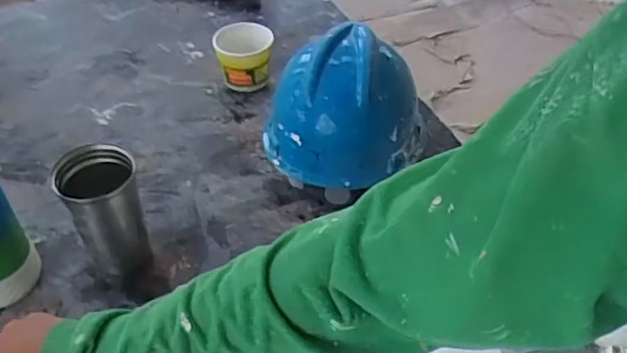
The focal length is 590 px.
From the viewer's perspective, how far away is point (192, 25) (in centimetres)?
109.1

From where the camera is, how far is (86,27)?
1079mm

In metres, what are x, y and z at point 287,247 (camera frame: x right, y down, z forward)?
(-0.019, 0.051, 0.420)

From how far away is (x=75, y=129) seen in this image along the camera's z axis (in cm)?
88.4

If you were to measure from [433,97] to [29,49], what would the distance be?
149.9 cm

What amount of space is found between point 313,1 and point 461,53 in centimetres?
141.7

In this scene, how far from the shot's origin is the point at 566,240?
0.27 m

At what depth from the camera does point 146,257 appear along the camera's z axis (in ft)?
2.27

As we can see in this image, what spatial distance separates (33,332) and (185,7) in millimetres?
818

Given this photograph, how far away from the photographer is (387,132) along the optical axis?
0.73 metres

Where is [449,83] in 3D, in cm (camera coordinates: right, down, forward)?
(50.9, -34.5, 224.8)

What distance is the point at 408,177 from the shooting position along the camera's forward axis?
0.39 meters

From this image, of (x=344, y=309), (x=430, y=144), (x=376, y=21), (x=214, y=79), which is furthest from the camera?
(x=376, y=21)

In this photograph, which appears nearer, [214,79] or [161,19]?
[214,79]

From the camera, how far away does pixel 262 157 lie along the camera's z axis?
0.84m

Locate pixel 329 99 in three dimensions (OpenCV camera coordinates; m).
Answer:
(0.019, -0.092, 0.719)

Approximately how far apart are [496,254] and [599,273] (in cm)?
4.6

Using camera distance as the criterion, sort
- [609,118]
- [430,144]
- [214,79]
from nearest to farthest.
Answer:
[609,118], [430,144], [214,79]

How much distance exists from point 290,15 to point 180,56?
227 millimetres

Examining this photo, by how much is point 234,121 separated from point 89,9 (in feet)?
1.47

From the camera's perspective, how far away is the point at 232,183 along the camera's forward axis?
80.0 centimetres

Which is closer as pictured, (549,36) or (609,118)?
(609,118)

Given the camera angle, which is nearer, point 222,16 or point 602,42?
point 602,42
